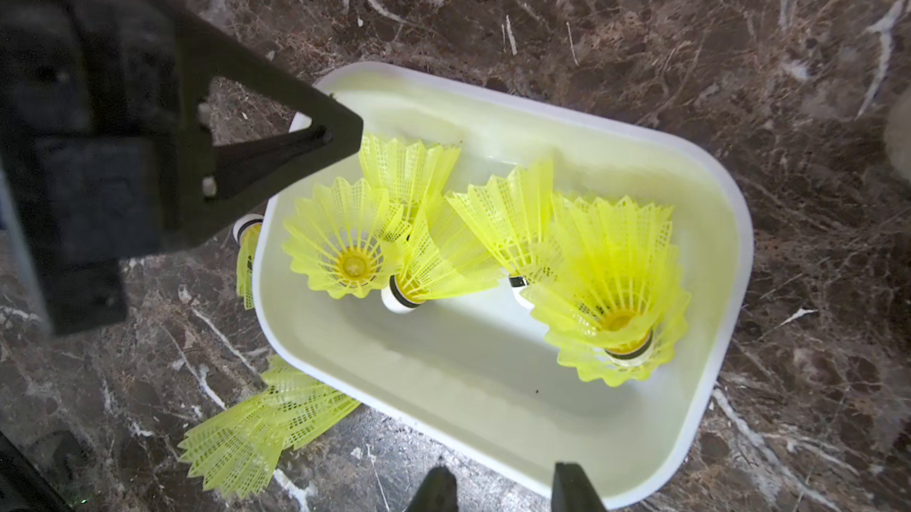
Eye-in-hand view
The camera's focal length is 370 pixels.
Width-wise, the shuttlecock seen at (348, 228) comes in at 7 centimeters.
